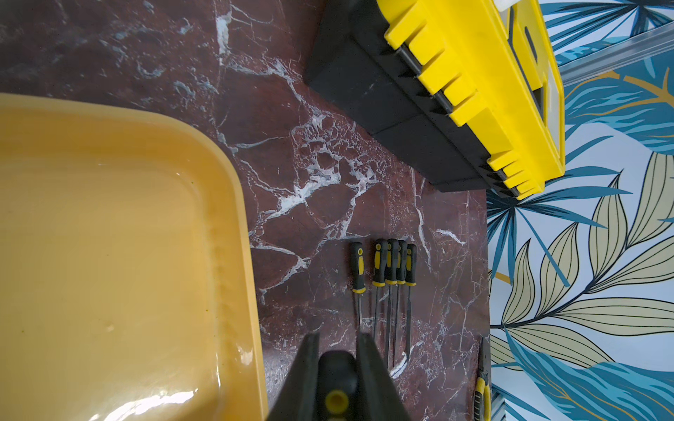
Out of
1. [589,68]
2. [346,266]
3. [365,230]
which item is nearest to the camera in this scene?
[346,266]

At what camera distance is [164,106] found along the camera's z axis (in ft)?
0.64

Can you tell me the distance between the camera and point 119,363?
0.17 meters

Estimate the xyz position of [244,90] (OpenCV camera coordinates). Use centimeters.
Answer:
(-9.2, -11.2, 23.7)

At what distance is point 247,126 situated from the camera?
0.24m

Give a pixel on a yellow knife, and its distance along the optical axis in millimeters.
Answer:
(481, 395), 508 millimeters

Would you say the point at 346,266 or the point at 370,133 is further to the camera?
the point at 370,133

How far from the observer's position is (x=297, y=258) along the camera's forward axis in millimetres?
263

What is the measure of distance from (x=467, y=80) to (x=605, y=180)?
53.5 cm

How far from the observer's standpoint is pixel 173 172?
190 mm

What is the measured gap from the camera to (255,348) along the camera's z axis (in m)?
0.16

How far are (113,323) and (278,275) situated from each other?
5.01 inches

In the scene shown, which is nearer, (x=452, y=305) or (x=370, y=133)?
(x=370, y=133)

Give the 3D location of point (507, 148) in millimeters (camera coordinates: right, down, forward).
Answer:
(196, -65, 271)

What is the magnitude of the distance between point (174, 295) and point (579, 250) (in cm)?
74.0

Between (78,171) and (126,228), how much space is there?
0.04m

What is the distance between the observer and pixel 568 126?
54.2 cm

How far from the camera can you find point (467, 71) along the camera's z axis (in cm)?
19.7
